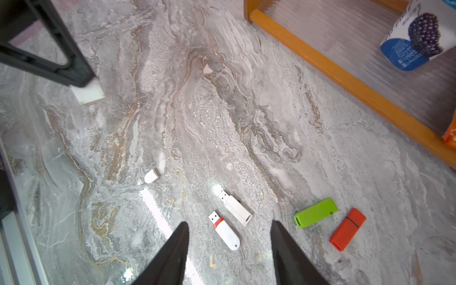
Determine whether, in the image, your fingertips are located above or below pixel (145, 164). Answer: Below.
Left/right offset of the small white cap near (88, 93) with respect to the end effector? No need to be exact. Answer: 108 mm left.
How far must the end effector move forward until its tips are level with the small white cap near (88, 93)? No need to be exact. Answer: 61 mm.
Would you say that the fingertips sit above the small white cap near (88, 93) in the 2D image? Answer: No.
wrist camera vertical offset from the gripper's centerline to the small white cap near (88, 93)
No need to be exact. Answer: 63 mm up.
